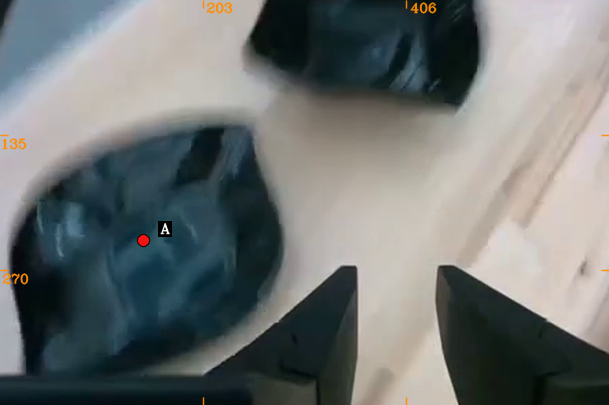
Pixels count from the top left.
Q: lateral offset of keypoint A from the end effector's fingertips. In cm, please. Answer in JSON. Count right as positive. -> {"right_cm": -8.3}
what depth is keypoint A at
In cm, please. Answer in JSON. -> {"estimate_cm": 15.0}
